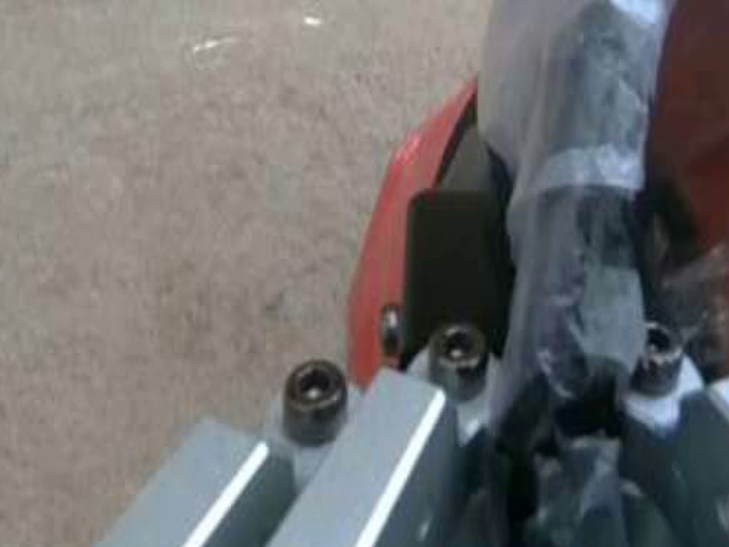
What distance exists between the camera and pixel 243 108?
0.42 m

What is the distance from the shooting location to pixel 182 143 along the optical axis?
1.354 ft

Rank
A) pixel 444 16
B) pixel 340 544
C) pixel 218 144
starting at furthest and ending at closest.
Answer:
1. pixel 444 16
2. pixel 218 144
3. pixel 340 544

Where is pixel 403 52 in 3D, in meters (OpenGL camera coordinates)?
(0.026, 0.108, -0.458)

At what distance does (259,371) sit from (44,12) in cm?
18.9

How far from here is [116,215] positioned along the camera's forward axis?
15.64 inches

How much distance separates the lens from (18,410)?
371 millimetres

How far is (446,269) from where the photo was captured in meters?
0.11

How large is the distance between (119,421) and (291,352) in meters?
0.09

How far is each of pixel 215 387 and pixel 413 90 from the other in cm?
18.2

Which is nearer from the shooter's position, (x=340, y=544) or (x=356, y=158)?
(x=340, y=544)

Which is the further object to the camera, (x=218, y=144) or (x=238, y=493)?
(x=218, y=144)

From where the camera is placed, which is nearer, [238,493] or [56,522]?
[238,493]

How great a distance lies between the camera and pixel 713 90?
186 millimetres

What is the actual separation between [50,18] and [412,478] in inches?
15.29

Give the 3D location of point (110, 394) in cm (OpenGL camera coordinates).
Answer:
(-12.5, -4.4, -38.2)

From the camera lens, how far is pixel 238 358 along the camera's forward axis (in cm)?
40.0

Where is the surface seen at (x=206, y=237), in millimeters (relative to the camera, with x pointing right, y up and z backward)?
(-85, 16, -407)

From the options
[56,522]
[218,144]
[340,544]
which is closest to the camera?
[340,544]

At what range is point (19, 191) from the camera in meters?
0.39

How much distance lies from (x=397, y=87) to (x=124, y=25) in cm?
16.2

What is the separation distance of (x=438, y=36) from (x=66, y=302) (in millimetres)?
251

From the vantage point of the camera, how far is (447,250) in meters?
0.12
